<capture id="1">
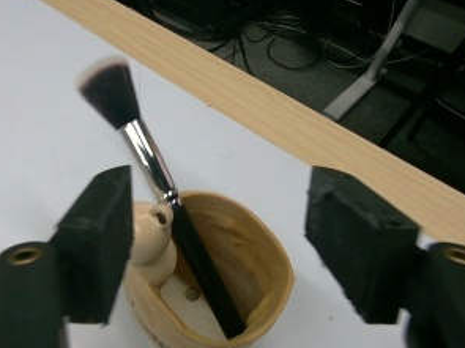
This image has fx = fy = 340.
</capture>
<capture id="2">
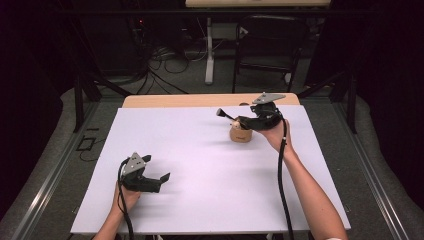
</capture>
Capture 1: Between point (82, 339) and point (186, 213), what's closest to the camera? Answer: point (186, 213)
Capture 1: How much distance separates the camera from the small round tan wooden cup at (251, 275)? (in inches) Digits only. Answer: 8.1
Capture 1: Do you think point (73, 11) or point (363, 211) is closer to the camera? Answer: point (363, 211)
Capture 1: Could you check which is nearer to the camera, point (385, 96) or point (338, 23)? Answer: point (385, 96)
